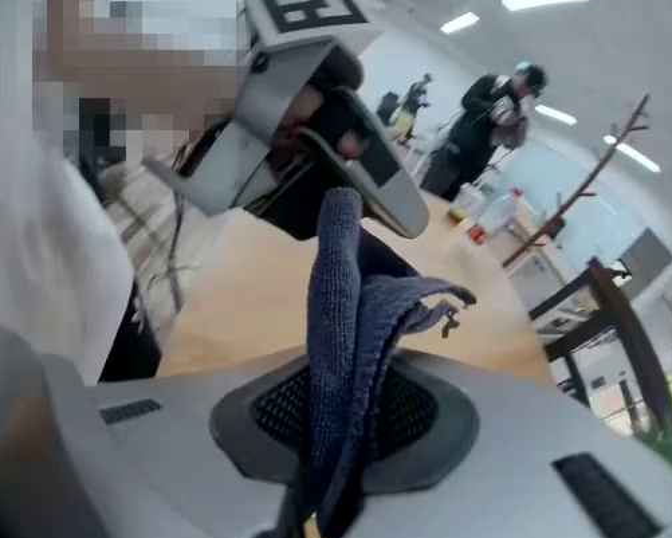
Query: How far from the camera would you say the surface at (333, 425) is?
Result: around 77 millimeters
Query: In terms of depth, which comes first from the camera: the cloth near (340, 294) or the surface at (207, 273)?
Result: the cloth near (340, 294)
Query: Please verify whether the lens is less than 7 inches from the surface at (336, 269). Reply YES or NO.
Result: YES
